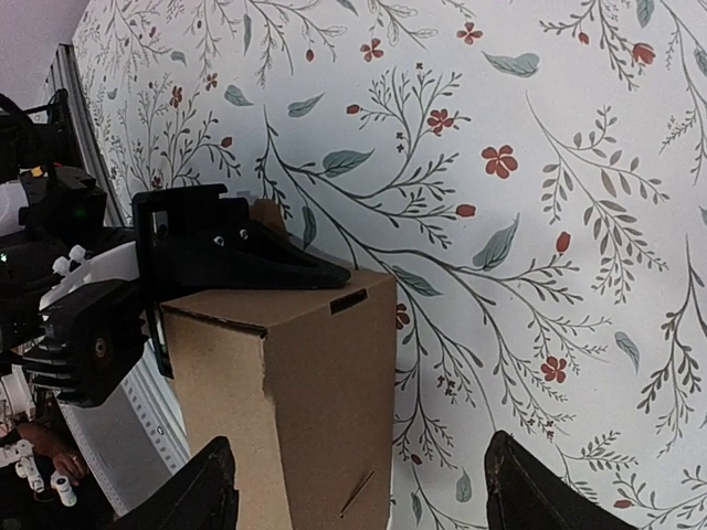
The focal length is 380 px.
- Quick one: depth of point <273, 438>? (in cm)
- About 11.4 cm.
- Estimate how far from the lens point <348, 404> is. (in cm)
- About 15.7 cm.
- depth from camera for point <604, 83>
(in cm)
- About 13.4 cm.
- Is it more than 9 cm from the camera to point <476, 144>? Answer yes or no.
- Yes.
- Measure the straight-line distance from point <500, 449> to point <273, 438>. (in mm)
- About 72 mm.
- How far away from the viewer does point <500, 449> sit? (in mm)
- About 83 mm.
